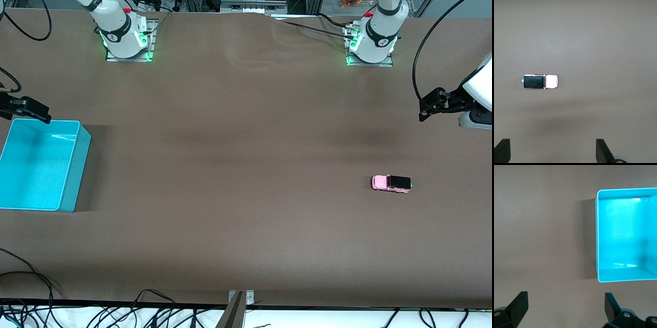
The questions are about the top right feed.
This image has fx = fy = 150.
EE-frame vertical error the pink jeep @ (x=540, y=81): Up by 46 millimetres
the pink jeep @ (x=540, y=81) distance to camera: 530 millimetres
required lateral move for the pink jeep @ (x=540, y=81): Left
